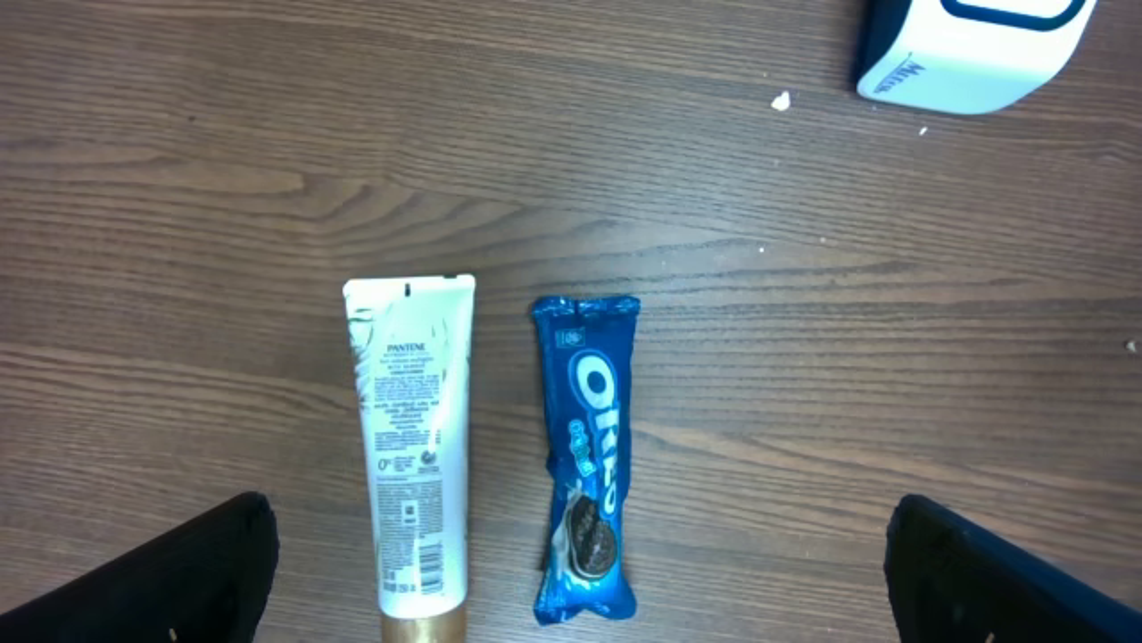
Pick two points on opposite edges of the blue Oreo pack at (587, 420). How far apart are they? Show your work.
Real size: about 17.5 cm
Edge pixels: (587, 300), (587, 608)
Apparent size = 608 - 300 = 308 px
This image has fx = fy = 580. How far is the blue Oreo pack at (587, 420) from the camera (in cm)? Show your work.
Depth = focal length * real size / apparent size = 580 * 17.5 / 308 = 33.0 cm
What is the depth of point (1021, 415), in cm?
36.3
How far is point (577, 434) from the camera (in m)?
0.322
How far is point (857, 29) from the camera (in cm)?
34.7
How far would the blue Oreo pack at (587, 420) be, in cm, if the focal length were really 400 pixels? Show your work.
Depth = focal length * real size / apparent size = 400 * 17.5 / 308 = 22.7 cm
